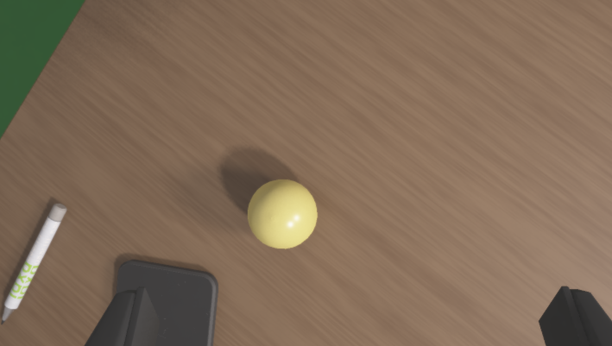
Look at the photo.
Give the depth of the pen seen at (34, 260) relative to the camera. (Unit: inches)
approximately 15.6 in

Looking at this photo, what's the depth of the ball seen at (282, 214) in inches?
approximately 12.5 in

What distance separates the pen seen at (34, 260) from the surface at (170, 309) in inches?
approximately 4.3 in

Need depth of the surface at (228, 78) from the camera. (Unit: inches)
approximately 14.4 in

What's the distance to the surface at (106, 162) from the camera position in inches?
approximately 15.3 in

